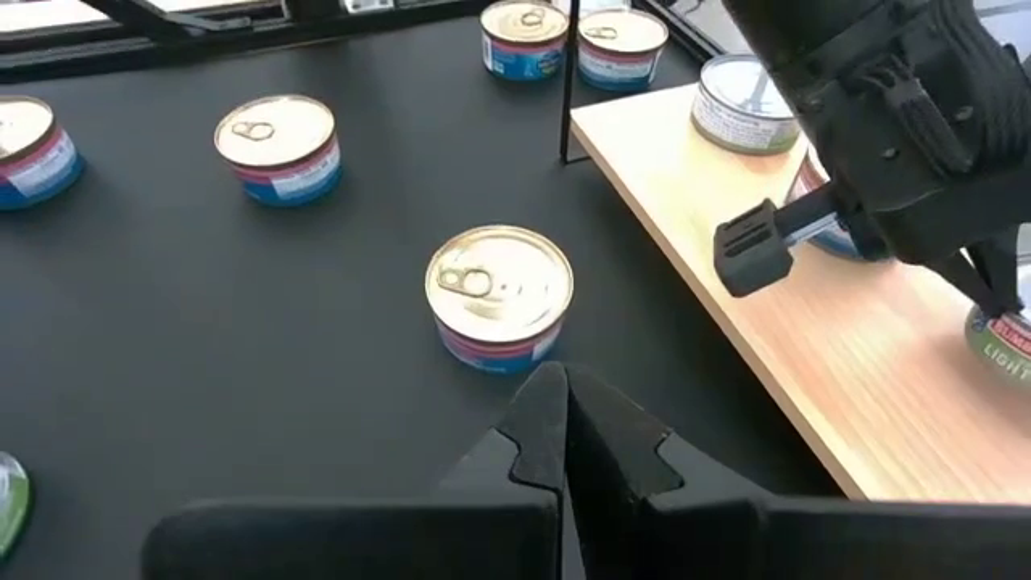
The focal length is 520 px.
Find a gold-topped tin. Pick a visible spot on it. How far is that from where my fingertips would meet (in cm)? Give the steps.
Where the fingertips would meet: pixel (566, 381), depth ≈ 10.9 cm
Gold-topped tin: pixel (501, 294), depth ≈ 30.0 cm
Ahead = object depth − fingertip depth = 30.0 − 10.9 = 19.1 cm
Right of the fingertips ≈ -1.9 cm
Down from the fingertips ≈ -1.8 cm
Distance = √(ahead² + right² + down²) = √(19.1² + (-1.9)² + (-1.8)²) = 19.3 cm
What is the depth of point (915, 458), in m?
0.242
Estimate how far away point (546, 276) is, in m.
0.307
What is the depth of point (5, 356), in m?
0.314
